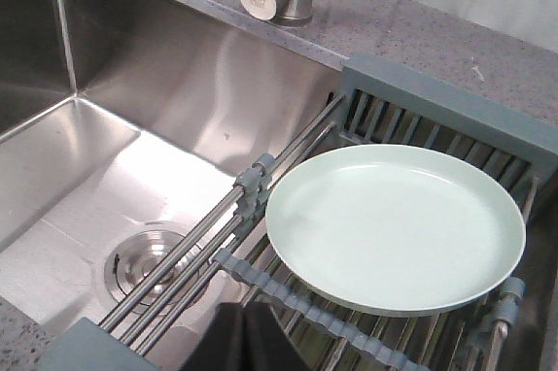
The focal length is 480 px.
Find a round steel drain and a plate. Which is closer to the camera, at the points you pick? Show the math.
Round steel drain: pixel (133, 259), depth ≈ 48.7 cm
Plate: pixel (395, 230), depth ≈ 35.7 cm
Comparison: 35.7 < 48.7
Closer to the camera: plate
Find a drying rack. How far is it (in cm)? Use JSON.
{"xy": [375, 107], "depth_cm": 42.0}
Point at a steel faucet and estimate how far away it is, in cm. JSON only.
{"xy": [284, 18], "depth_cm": 46.8}
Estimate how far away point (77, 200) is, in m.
0.531
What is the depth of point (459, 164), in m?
0.360
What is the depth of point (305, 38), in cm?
47.0
